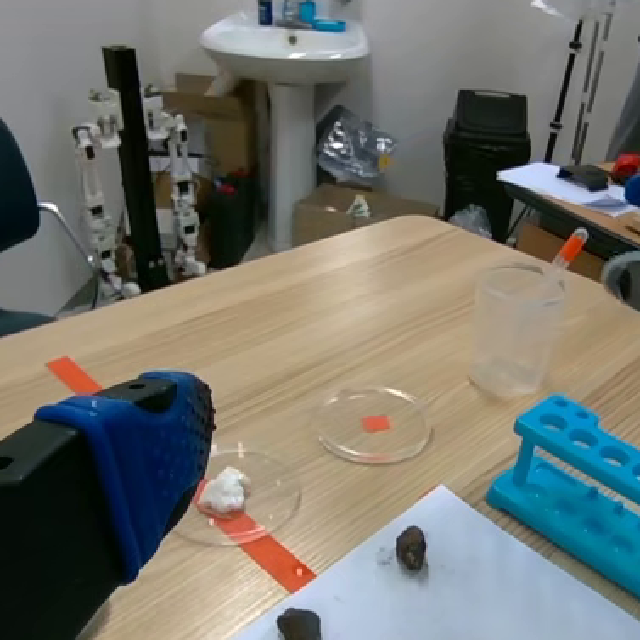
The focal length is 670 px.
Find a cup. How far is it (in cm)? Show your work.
Location: (523, 321)
Edges: (511, 395), (523, 263)
Apparent size = √((523 − 511)² + (395 − 263)²) = 133 px
Physical size ≈ 11.2 cm
Depth = focal length × physical size ÷ apparent size = 670 × 11.2 ÷ 133 = 56.4 cm
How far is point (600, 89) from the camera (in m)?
2.301
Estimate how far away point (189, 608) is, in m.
0.373
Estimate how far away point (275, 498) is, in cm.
45.1
